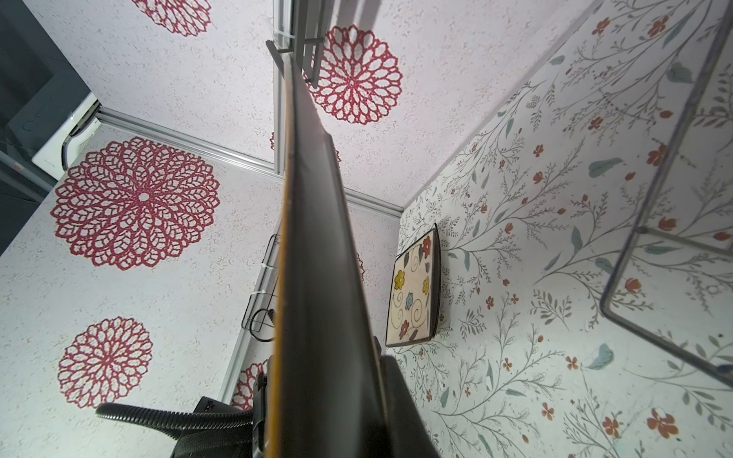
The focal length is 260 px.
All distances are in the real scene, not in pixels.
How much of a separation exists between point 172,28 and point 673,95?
748mm

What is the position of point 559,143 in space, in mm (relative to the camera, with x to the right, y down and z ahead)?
(248, -104, 342)

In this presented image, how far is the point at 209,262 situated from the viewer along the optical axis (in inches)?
28.01

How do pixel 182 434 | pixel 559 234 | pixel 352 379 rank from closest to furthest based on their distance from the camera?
pixel 352 379, pixel 182 434, pixel 559 234

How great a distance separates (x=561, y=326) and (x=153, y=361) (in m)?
0.794

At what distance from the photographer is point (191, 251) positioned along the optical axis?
0.705 metres

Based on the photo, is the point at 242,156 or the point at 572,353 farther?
the point at 242,156

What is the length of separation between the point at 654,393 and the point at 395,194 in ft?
2.318

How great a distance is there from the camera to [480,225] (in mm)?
458

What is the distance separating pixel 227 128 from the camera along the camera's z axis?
0.720m

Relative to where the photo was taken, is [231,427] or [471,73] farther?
[471,73]

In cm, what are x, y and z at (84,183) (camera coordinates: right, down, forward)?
(-75.0, -11.4, 67.9)

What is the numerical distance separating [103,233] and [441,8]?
0.894 metres

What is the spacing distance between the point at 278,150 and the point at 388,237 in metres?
0.439

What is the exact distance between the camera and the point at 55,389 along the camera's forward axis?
544 mm

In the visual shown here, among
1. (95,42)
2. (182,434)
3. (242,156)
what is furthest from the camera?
(242,156)

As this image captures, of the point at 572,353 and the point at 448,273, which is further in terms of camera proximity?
the point at 448,273

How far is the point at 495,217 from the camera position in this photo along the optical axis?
425 millimetres

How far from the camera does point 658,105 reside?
0.247 m

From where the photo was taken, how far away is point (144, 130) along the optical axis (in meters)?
0.754

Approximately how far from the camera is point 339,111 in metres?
0.617

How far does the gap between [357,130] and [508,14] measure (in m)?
0.357

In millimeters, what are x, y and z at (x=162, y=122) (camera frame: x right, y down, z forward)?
(-593, -291, 741)
